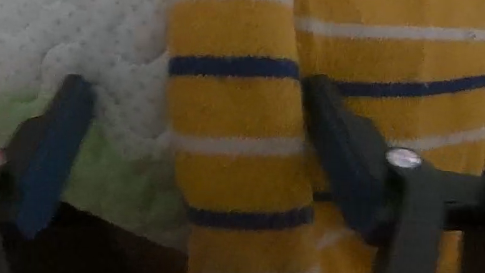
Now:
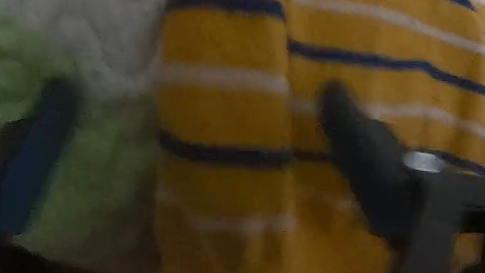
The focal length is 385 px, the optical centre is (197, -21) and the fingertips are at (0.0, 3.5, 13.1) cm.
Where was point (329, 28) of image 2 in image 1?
[364, 60]
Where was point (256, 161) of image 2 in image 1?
[269, 222]
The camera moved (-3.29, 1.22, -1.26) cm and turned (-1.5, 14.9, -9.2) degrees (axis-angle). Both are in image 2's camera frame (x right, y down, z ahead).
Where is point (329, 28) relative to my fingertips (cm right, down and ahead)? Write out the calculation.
Match in image 1: (364, 60)
Lens distortion: large, but it has little effect on this depth
Corrected for the turn = (364, 60) rotated by (1.5, -14.9, 9.2) degrees = (242, 60)
Disparity in x = 242 - 329 = -87 px
Pixels from centre = 242 - 197 = 45 px
Depth = (focal length * move right - pixels from centre * move ahead) / disparity = (385 * (-3.29) - 45 * (-1.26)) / (-87) = (-1266.65 - (-56.7)) / (-87) = -1209.95 / (-87) = 13.9 cm
Right of the camera: about 5.0 cm
Down from the camera: about 1.9 cm
Offset = (right, down, depth) - fingertips = (5.0, 1.9, 13.9) - (0.0, 3.5, 13.1) = (5.0, -1.6, 0.8) cm
Is that point where the fingertips would close? no
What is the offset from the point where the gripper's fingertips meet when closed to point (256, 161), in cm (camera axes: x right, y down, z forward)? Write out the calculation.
Match in image 1: (269, 222)
Lens distortion: large, but it has little effect on this depth
Corrected for the turn = (269, 222) rotated by (1.5, -14.9, 9.2) degrees = (130, 208)
Disparity in x = 130 - 256 = -126 px
Pixels from centre = 130 - 197 = -67 px
Depth = (focal length * move right - pixels from centre * move ahead) / disparity = (385 * (-3.29) - (-67) * (-1.26)) / (-126) = (-1266.65 - 84.42) / (-126) = -1351.07 / (-126) = 10.7 cm
Right of the camera: about 1.8 cm
Down from the camera: about 5.5 cm
Offset = (right, down, depth) - fingertips = (1.8, 5.5, 10.7) - (0.0, 3.5, 13.1) = (1.8, 2.0, -2.4) cm
Is that point where the fingertips would close? maybe
